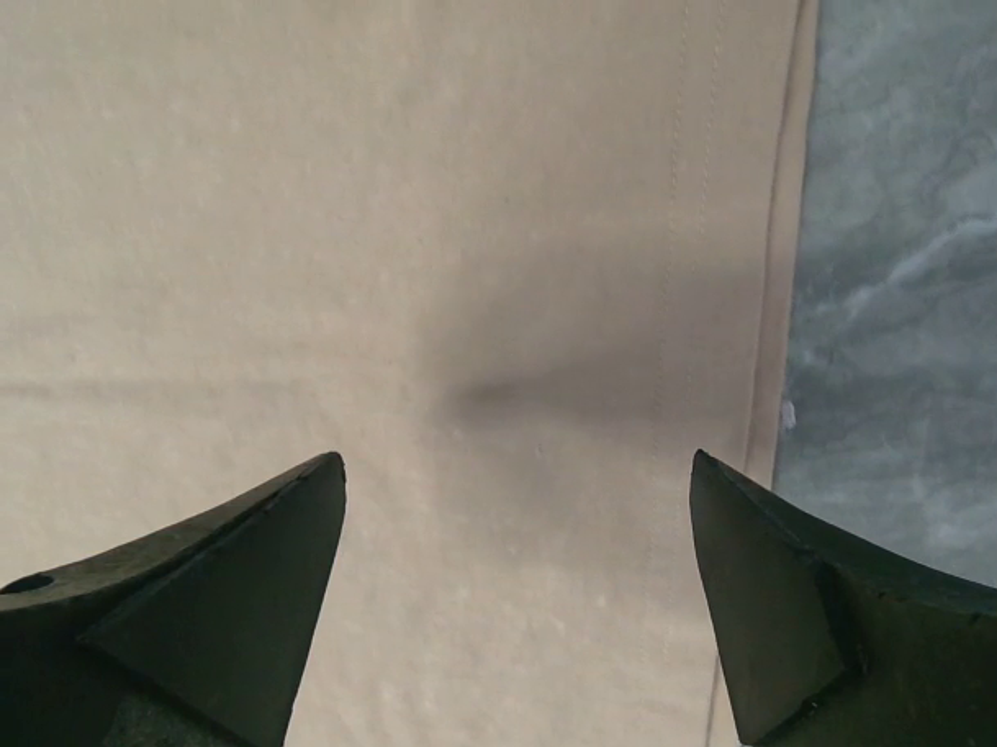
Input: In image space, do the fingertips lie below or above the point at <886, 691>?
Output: Above.
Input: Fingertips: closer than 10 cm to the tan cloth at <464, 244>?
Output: Yes.
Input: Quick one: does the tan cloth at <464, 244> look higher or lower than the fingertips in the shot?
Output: Higher.
